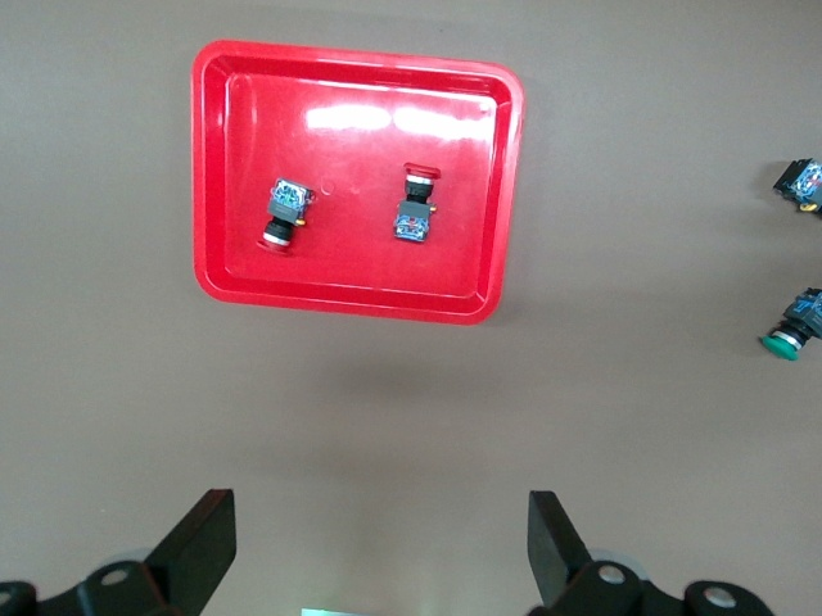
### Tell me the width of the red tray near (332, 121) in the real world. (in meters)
0.331 meters

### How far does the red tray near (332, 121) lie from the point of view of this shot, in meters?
0.524 meters

